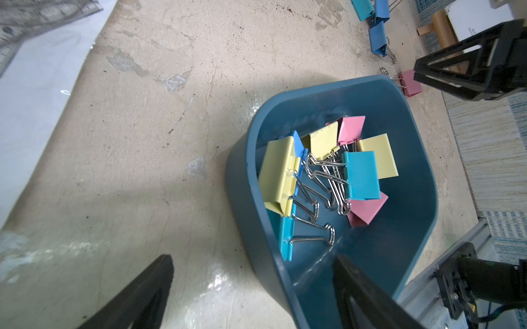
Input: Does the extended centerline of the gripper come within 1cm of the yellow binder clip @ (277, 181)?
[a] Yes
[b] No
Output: [b] No
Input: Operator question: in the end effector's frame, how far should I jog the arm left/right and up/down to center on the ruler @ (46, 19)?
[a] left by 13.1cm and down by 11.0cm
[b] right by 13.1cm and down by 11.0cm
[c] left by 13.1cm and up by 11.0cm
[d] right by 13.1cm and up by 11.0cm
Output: [c] left by 13.1cm and up by 11.0cm
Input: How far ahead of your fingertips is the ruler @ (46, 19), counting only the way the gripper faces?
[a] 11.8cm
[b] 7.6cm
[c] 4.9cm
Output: [b] 7.6cm
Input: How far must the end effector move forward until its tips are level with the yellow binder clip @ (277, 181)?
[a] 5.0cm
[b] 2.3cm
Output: [a] 5.0cm
